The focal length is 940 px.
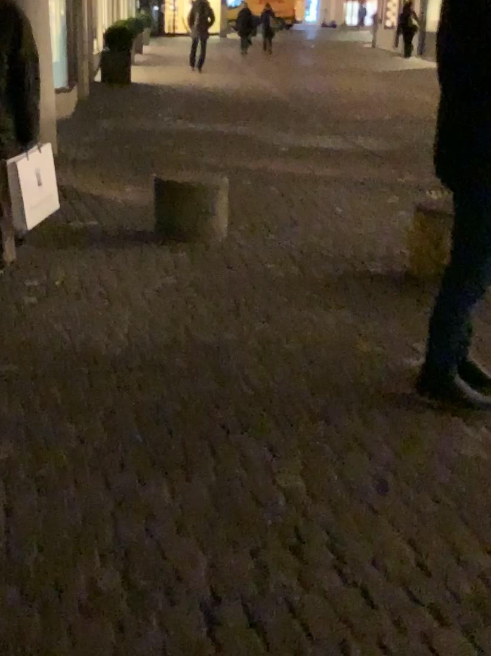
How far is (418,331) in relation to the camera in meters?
4.38

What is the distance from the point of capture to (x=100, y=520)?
259 cm

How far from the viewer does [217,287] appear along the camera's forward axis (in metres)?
4.97

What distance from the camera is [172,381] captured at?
143 inches

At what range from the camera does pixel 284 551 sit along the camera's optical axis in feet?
8.11

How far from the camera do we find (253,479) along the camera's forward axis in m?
2.86

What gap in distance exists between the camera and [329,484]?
285cm

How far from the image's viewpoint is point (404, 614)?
2.24 m

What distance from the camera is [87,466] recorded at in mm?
2903

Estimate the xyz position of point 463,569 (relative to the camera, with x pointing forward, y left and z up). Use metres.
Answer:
(2.44, -0.55, -0.61)

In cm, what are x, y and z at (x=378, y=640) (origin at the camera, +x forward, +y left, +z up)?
(213, -29, -70)
